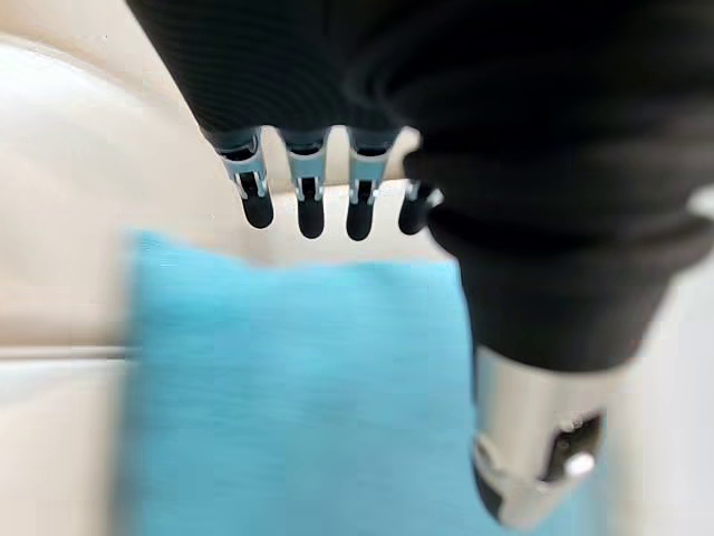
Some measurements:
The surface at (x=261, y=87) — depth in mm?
77 millimetres

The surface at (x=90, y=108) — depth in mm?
166 millimetres

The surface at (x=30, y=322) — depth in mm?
145 millimetres

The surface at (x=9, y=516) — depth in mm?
130 millimetres

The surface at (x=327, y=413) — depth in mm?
202 millimetres

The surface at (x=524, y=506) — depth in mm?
66 millimetres

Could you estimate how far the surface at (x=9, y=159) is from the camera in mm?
143 millimetres

